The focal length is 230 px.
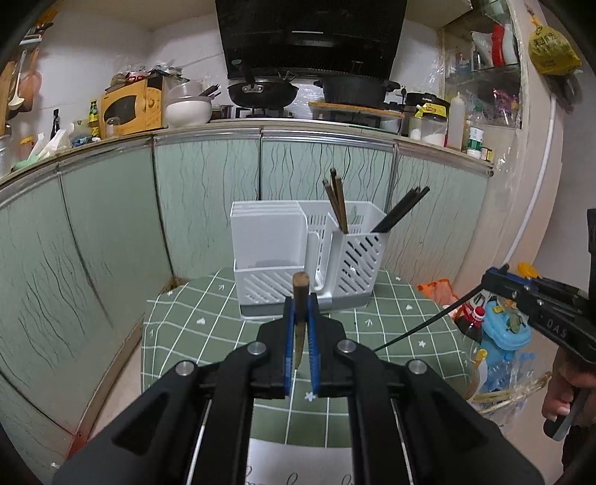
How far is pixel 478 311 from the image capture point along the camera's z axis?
0.561 metres

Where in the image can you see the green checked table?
[391,336]

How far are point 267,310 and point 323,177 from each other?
1.678 feet

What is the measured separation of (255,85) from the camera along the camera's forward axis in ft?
2.373

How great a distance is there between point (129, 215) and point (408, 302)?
0.893 metres

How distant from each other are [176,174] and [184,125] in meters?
0.190

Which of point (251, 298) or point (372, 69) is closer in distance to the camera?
point (251, 298)

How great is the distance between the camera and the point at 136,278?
719 millimetres

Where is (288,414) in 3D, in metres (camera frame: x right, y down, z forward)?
(-0.012, 0.209, 0.232)

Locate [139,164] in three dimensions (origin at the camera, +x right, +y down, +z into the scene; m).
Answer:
(-0.584, -0.307, 0.653)

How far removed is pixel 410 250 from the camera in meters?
0.810

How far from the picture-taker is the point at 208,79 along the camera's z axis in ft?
3.348

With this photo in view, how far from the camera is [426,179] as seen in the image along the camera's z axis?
67.4cm

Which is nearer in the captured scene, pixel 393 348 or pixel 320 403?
pixel 320 403

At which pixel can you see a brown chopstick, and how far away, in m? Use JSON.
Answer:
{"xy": [300, 287], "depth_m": 0.103}

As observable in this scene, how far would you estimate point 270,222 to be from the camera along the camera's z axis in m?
0.311

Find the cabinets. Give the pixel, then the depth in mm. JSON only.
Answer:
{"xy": [112, 231], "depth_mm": 570}

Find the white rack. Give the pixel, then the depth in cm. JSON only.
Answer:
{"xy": [298, 257], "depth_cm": 33.2}

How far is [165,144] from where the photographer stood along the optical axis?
697 mm

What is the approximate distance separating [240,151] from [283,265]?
1.755 ft

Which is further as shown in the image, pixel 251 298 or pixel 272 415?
pixel 251 298
